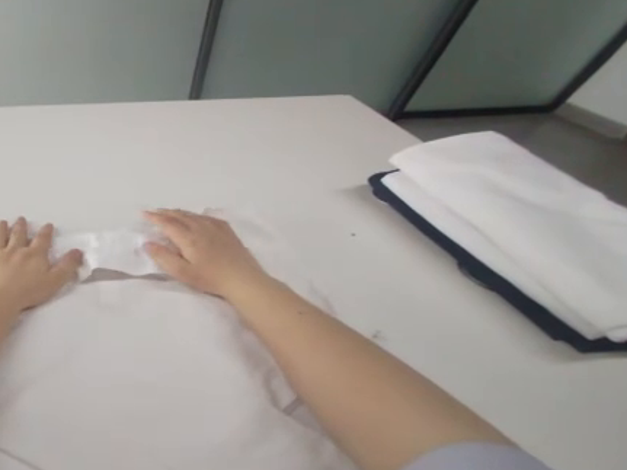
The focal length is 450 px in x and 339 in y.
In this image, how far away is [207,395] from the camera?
37.9 cm

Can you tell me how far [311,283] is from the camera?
534 mm

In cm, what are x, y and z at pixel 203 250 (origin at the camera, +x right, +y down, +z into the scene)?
(-9.8, 2.3, 47.3)

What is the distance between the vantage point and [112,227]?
19.56 inches

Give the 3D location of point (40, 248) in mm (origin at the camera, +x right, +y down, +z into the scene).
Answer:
(-265, 24, 425)

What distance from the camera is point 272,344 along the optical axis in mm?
429

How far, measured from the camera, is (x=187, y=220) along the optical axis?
1.657 feet

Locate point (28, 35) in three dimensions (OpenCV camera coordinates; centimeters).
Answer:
(-99.0, -104.4, 146.4)

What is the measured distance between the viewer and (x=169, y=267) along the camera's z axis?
1.507 feet

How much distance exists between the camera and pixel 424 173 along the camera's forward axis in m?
0.66

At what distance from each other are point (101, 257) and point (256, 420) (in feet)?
0.77

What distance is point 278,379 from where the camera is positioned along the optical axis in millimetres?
424

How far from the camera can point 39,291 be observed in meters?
0.38
